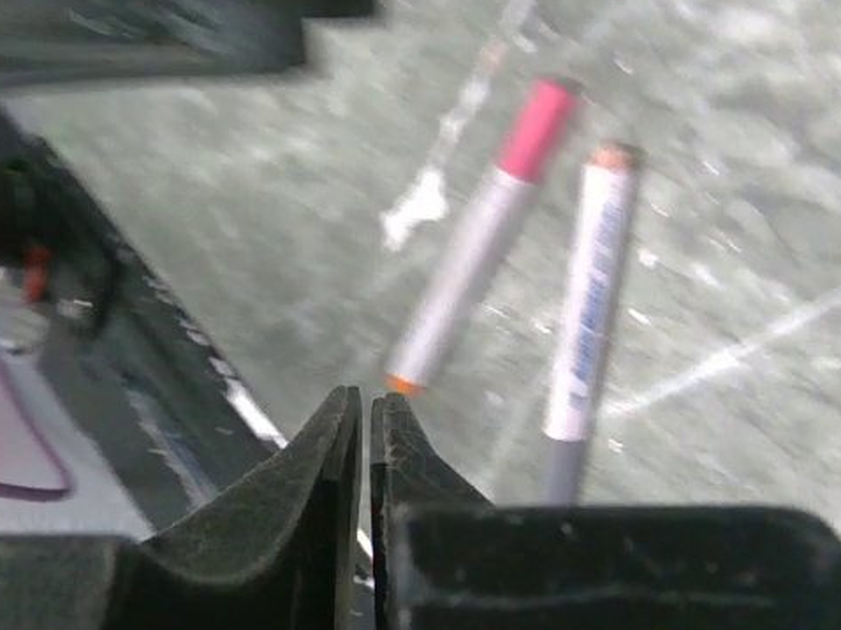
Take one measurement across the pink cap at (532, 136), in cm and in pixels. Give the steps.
Real span ~ 3.3 cm
Edge pixels: (513, 175), (562, 81)
Apparent span = sqrt((562 - 513)**2 + (175 - 81)**2) = 106 px
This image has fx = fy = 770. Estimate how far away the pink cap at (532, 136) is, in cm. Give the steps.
Depth = focal length * real span / apparent span = 770 * 3.3 / 106 = 24.0 cm
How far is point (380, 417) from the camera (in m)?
0.127
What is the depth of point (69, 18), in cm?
11.0
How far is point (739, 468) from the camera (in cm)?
22.2
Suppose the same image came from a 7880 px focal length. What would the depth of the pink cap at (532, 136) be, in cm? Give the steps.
Depth = focal length * real span / apparent span = 7880 * 3.3 / 106 = 245.3 cm
